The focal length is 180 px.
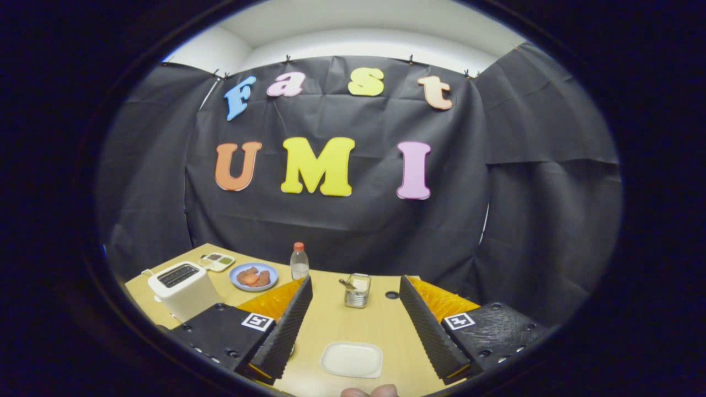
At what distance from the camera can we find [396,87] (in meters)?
0.76

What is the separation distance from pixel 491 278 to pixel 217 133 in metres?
1.81

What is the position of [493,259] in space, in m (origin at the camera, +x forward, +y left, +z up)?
(0.625, -0.658, -0.323)

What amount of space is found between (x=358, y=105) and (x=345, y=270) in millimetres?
983

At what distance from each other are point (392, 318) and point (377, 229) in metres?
0.49

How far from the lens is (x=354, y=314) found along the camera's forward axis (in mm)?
461

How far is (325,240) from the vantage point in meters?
0.84

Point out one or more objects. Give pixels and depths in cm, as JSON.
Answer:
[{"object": "table", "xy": [331, 325], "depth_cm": 39.0}]

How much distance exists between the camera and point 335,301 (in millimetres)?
523

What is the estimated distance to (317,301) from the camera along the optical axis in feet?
1.68

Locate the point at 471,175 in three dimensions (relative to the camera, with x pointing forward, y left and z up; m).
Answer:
(0.759, -0.575, 0.154)

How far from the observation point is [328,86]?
2.513 feet

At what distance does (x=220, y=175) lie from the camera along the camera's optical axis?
2.602 ft

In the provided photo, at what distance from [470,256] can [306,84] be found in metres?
1.44

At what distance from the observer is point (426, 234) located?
84.5cm
